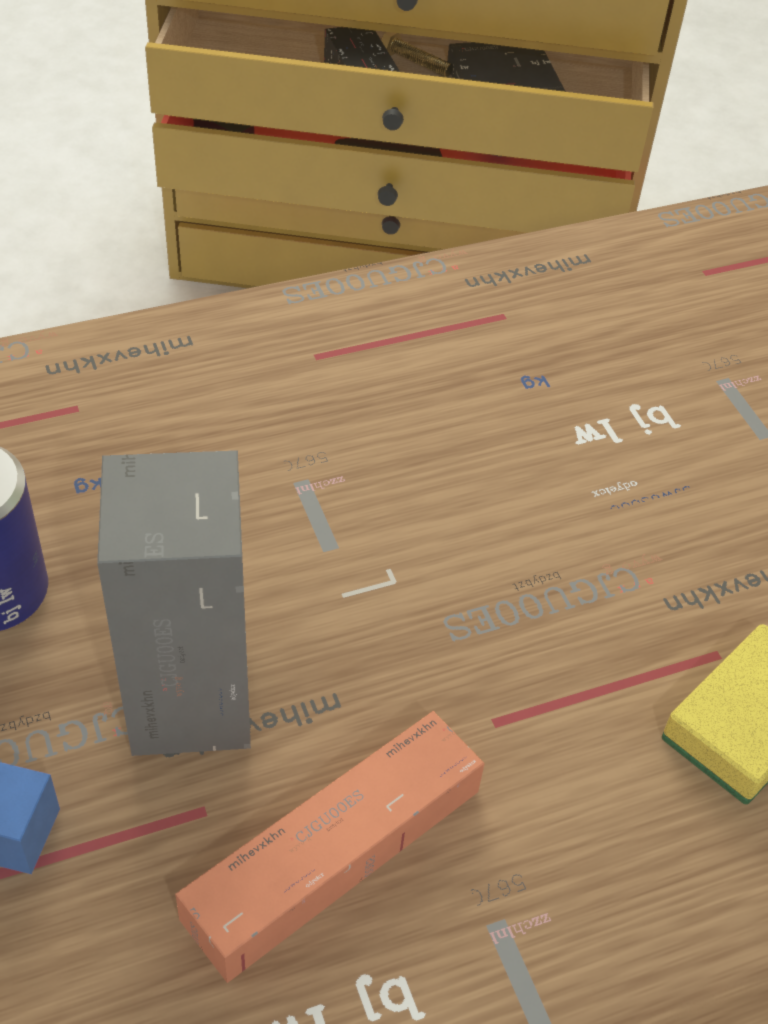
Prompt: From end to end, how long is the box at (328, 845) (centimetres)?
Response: I make the box at (328, 845) about 18.8 centimeters.

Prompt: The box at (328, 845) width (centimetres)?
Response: 5.5 centimeters, roughly.

